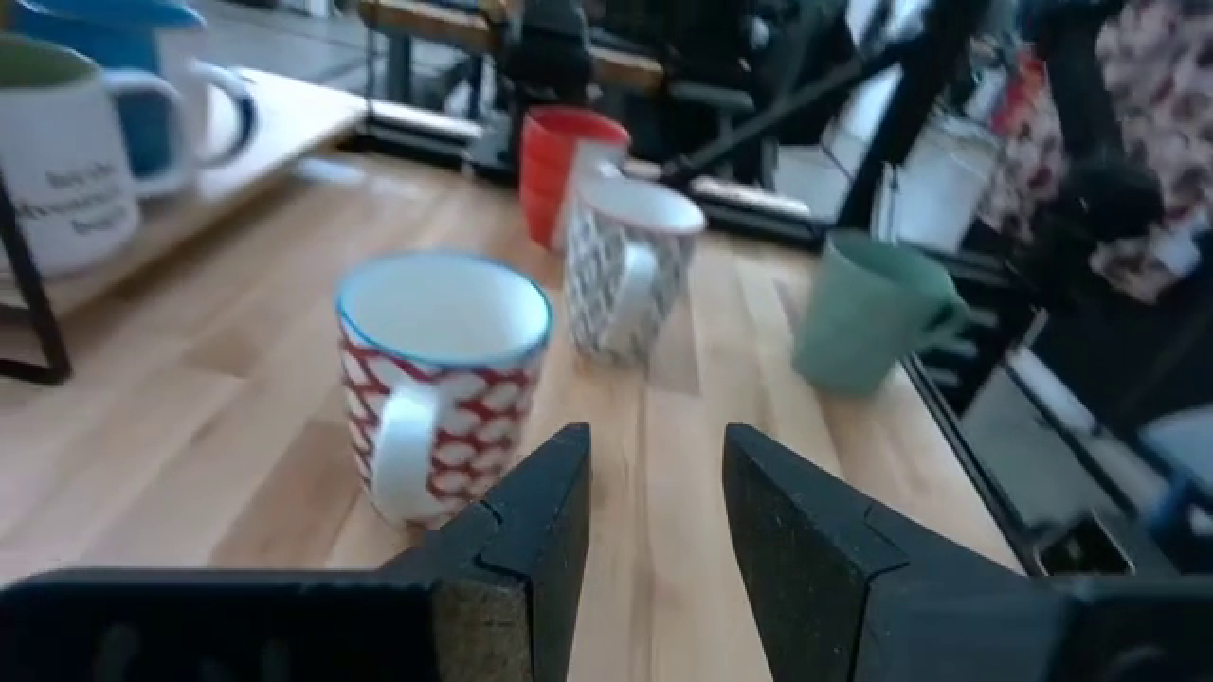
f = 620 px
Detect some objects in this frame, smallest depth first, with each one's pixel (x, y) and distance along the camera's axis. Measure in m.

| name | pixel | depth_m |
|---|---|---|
| white mug | [474, 398] | 0.224 |
| white mug | [71, 184] | 0.277 |
| gray patterned mug | [630, 245] | 0.358 |
| green mug | [872, 304] | 0.403 |

